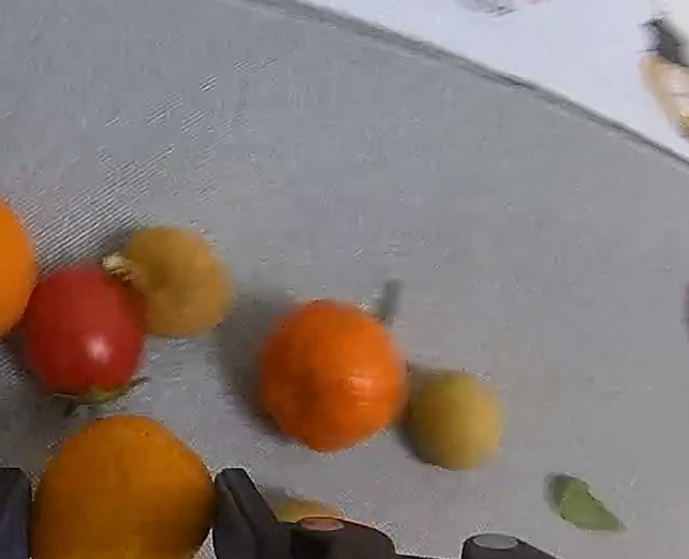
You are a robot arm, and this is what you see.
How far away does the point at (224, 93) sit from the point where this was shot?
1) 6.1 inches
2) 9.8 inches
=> 2
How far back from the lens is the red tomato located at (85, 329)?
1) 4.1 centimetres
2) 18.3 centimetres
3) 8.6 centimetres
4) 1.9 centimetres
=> 2
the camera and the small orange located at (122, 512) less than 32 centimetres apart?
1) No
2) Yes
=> 2
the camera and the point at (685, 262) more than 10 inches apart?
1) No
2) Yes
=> 2
